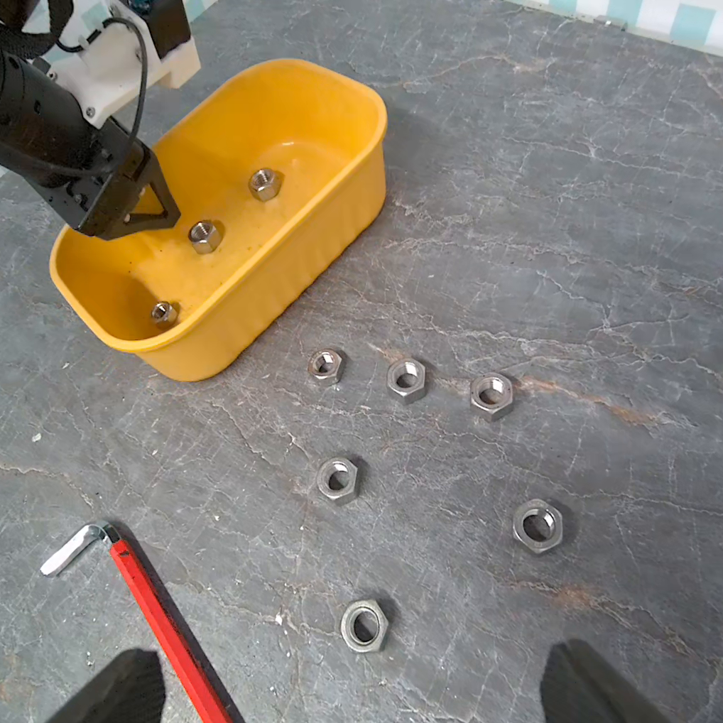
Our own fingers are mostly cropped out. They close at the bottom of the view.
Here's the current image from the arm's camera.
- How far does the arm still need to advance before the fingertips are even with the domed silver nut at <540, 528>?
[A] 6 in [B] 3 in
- A
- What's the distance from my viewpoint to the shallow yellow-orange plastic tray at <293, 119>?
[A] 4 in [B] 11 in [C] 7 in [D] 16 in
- D
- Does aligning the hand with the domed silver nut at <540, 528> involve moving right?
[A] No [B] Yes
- B
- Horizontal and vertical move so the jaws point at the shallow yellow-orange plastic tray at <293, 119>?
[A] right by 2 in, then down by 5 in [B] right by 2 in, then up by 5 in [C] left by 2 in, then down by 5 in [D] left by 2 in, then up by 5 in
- D
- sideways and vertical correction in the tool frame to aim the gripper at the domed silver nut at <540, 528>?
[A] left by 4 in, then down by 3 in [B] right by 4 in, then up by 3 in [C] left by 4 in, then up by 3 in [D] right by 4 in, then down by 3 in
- D
